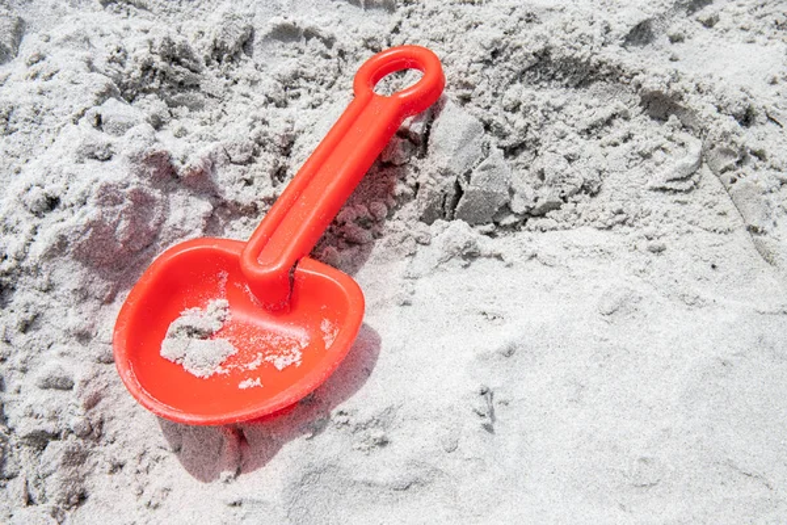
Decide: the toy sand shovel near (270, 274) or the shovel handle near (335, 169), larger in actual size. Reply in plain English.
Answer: It's the toy sand shovel.
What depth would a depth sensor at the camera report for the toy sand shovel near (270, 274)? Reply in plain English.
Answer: It's 0.410 m away.
